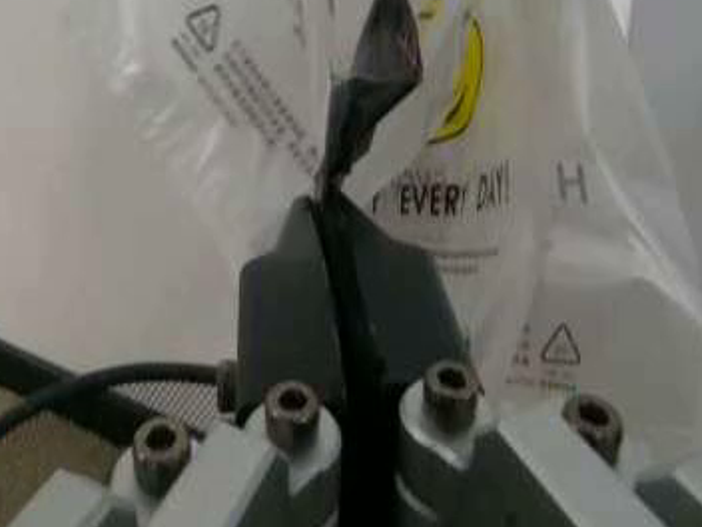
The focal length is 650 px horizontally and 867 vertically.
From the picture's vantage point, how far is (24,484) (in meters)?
0.662

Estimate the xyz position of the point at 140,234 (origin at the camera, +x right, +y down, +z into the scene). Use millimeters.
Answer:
(-221, -22, 652)

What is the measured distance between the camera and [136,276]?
2.189 ft

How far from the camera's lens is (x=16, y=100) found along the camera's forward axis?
66.3 cm

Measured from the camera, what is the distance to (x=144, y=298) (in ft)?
2.197

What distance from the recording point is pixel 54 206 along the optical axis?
2.235ft

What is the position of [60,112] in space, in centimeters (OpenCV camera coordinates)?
(-30.9, -12.0, 64.8)

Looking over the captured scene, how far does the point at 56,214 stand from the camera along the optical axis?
683mm

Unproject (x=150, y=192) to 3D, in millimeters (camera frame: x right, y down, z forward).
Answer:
(-205, -54, 636)

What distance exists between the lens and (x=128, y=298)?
677mm

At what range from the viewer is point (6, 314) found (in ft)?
2.455

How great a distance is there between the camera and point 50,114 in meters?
0.654
